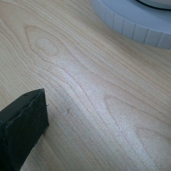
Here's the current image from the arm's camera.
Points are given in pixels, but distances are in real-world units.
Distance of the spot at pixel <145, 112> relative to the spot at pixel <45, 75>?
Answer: Just about 7.5 centimetres.
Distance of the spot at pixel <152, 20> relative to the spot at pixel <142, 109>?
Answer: Just about 7.0 centimetres.
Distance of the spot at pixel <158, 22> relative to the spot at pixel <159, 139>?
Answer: Just about 8.5 centimetres.
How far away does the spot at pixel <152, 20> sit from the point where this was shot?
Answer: The spot at pixel <152, 20> sits about 11.3 centimetres away.
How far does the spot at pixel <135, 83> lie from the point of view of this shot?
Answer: Around 10.5 centimetres.
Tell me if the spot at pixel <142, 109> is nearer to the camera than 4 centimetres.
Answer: No
